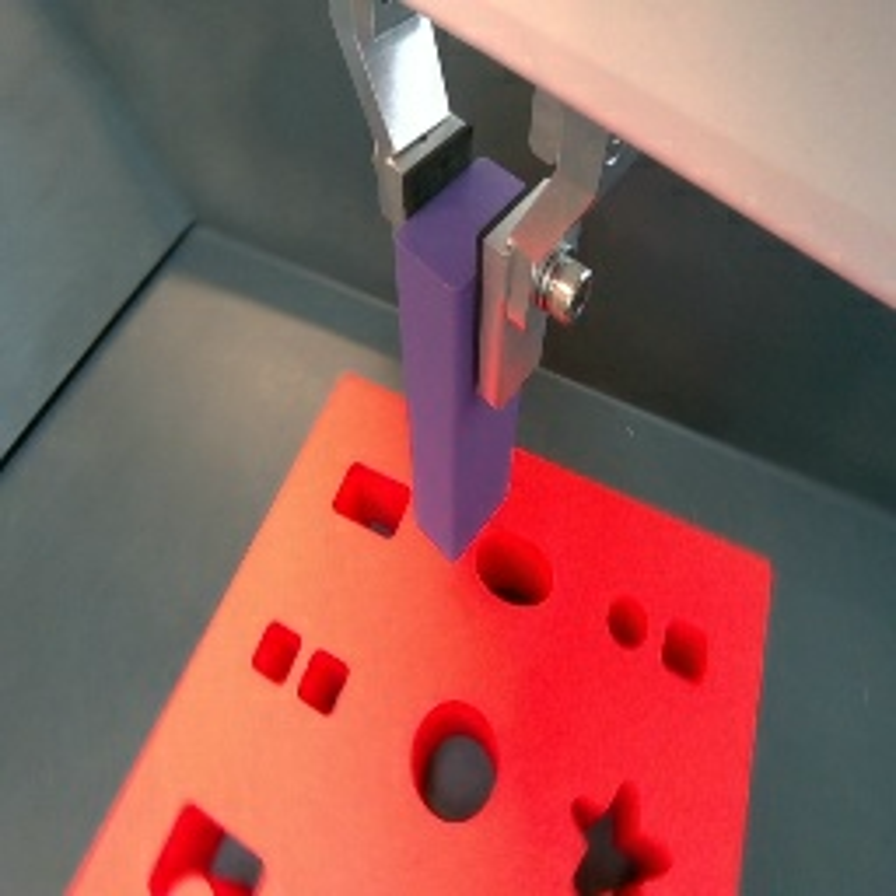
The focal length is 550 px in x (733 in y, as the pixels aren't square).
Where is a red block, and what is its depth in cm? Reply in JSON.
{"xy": [603, 649], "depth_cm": 23.6}
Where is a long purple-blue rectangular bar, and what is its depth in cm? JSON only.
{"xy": [463, 449], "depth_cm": 16.3}
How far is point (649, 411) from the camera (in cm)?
34.6
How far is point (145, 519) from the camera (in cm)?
33.5
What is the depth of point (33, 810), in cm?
26.9
